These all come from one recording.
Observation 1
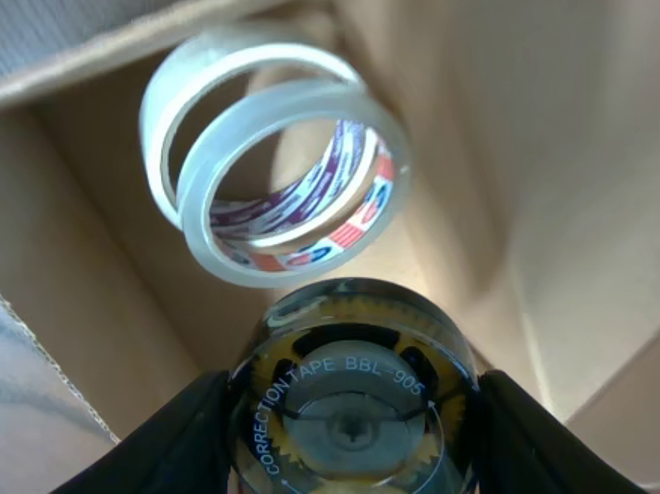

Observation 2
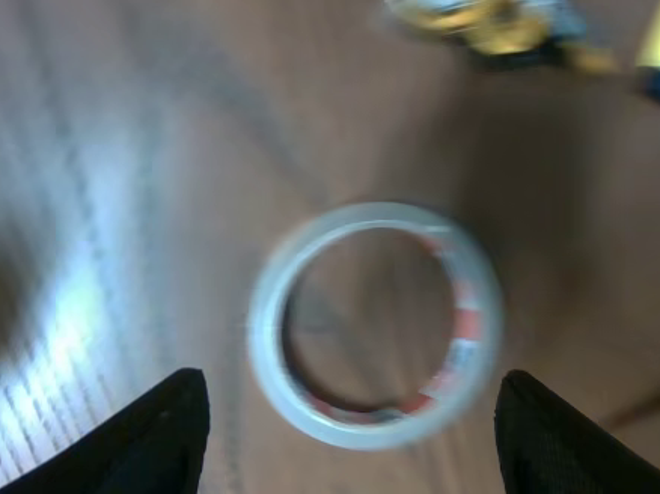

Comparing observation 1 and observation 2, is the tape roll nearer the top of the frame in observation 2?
no
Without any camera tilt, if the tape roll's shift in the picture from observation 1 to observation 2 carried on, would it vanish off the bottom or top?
bottom
